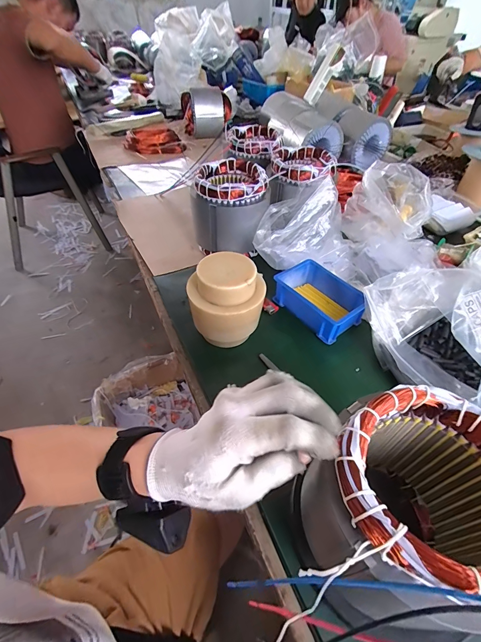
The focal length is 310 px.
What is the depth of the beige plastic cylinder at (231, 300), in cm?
46.8
